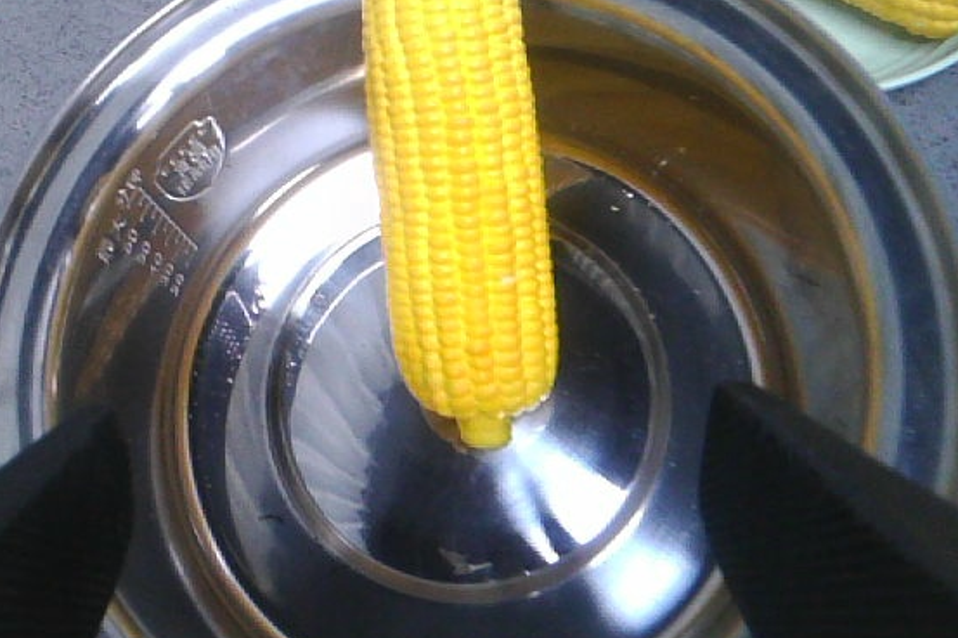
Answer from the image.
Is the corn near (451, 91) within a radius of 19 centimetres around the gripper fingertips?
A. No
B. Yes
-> B
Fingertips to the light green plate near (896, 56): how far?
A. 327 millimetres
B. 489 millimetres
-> A
